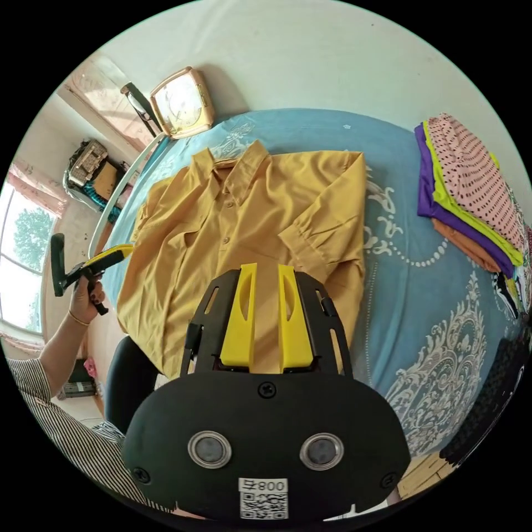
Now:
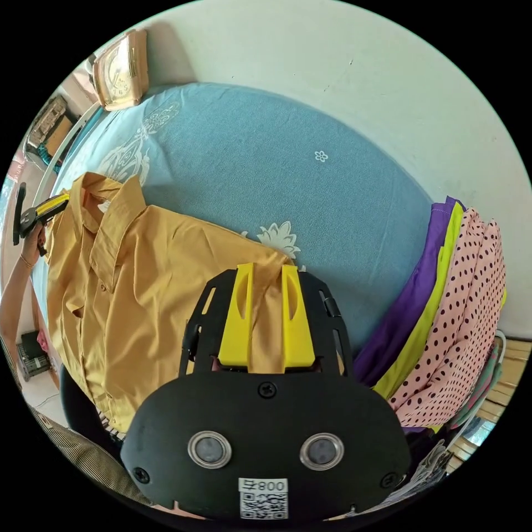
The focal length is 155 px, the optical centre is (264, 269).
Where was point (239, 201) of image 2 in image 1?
[317, 147]
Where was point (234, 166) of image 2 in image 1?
[307, 137]
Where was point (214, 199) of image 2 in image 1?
[305, 148]
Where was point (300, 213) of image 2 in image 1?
[348, 146]
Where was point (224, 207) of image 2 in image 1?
[312, 150]
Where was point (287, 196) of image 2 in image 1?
[339, 142]
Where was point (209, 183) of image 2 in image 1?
[298, 144]
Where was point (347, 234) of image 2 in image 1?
[375, 150]
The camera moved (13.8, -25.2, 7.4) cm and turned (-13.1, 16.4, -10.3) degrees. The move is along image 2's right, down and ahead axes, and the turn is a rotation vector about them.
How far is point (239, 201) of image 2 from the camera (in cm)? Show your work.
In image 1: (317, 147)
Lens distortion: too large to triangulate
Estimated depth ≈ 18.0 cm
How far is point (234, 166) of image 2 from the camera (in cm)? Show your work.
In image 1: (307, 137)
Lens distortion: too large to triangulate
Estimated depth ≈ 18.0 cm
